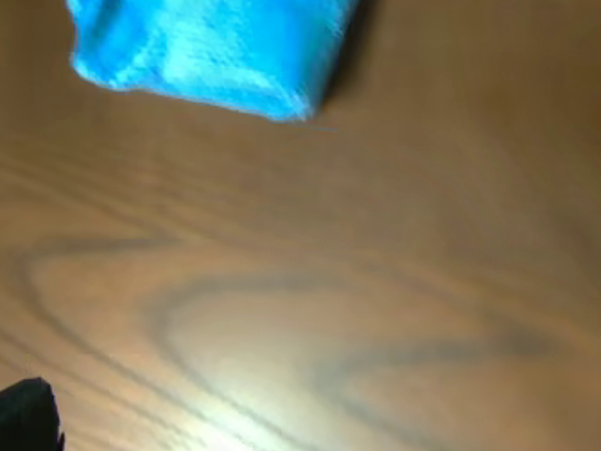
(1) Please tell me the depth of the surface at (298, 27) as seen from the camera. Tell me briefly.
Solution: 11 inches or so.
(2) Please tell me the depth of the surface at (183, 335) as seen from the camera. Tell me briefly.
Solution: 12 inches or so.
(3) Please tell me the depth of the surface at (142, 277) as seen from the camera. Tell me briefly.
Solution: 13 inches or so.
